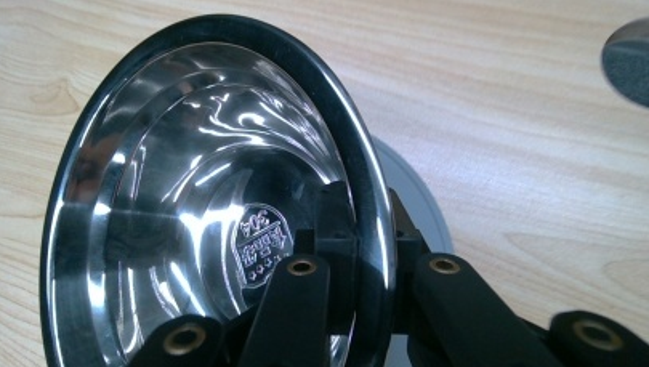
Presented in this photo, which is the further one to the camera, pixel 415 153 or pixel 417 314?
pixel 415 153

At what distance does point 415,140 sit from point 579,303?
9.8 cm

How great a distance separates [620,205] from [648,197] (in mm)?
11

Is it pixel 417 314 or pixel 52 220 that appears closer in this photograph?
pixel 417 314

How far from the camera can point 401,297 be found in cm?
7.8

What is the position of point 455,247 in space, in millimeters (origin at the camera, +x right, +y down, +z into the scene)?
(59, 29, 156)

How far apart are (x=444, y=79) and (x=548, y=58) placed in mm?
51

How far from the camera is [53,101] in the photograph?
0.217 meters

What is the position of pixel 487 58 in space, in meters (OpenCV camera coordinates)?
(0.083, -0.064, 0.177)

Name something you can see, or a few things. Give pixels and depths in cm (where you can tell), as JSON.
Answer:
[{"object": "grey mat", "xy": [425, 204], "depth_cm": 16.0}, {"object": "bowl", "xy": [194, 204]}]

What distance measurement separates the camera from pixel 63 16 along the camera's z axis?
235 mm

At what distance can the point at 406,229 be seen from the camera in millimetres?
84

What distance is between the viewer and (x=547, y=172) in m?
0.158

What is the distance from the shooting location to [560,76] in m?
0.168

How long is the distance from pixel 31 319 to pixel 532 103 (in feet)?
0.911

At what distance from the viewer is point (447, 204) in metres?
0.161

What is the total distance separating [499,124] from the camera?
0.167 m

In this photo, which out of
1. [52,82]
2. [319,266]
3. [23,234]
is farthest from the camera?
[52,82]
